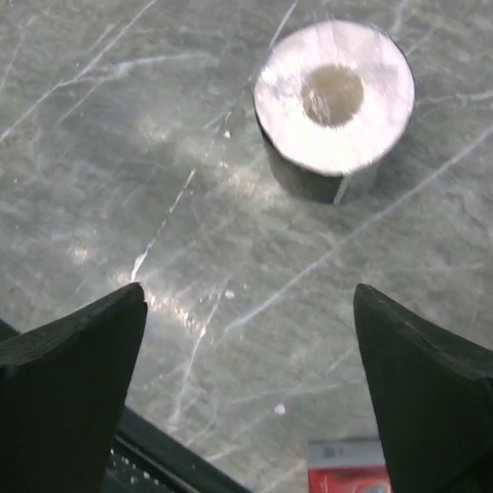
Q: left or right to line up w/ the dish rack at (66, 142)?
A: dish rack not visible
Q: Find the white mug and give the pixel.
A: not in this picture
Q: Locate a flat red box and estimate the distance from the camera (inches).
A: (352, 471), 12 inches
